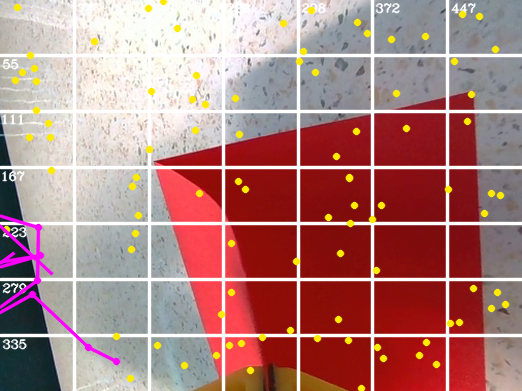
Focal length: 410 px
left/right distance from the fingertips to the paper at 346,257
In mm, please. 21 mm to the right
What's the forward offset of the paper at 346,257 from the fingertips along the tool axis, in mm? Around 29 mm
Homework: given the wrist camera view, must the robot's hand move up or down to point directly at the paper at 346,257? Up
